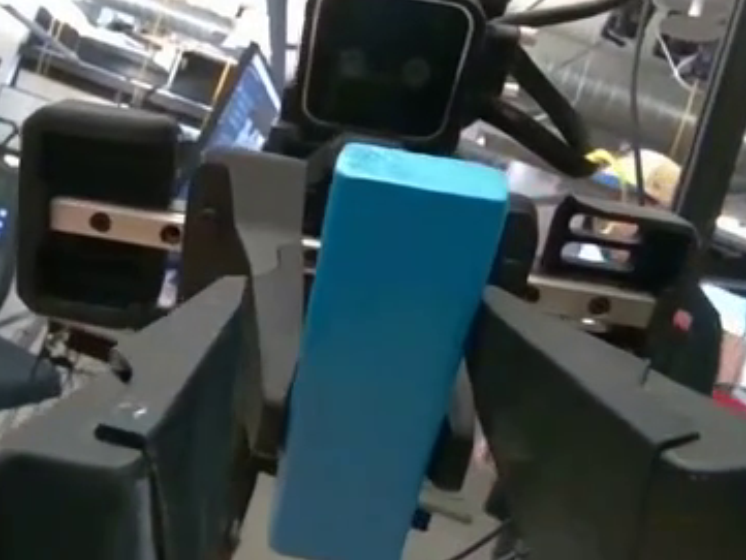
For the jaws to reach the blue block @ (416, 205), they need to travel 1 centimeter right, 2 centimeters up and 1 centimeter back.
